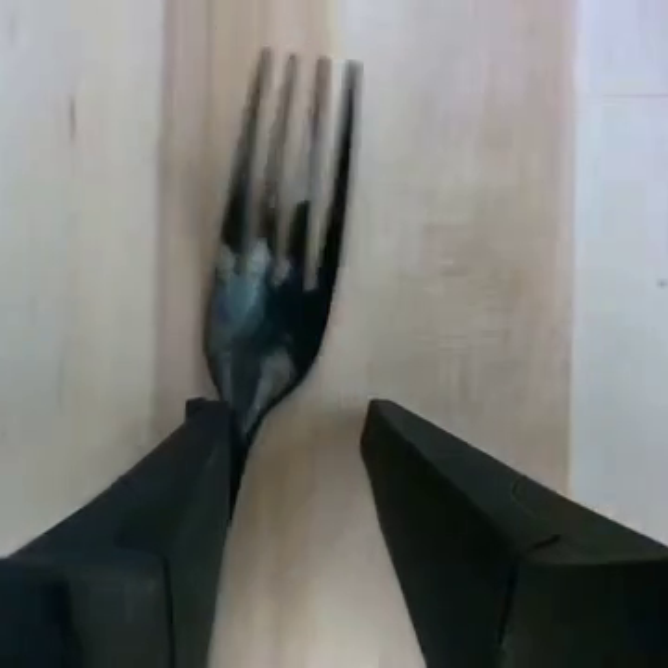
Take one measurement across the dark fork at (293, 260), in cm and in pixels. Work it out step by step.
Real size: about 1.9 cm
Edges: (219, 248), (338, 268)
Size in pixels = sqrt((338 - 219)^2 + (268 - 248)^2) = 121 px
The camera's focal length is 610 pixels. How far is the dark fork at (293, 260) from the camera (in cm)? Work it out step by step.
Depth = focal length * real size / size in pixels = 610 * 1.9 / 121 = 9.6 cm
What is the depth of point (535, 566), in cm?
5.9
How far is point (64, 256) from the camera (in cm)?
10.2
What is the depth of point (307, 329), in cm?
9.7
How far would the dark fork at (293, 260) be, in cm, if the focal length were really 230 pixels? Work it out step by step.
Depth = focal length * real size / size in pixels = 230 * 1.9 / 121 = 3.6 cm
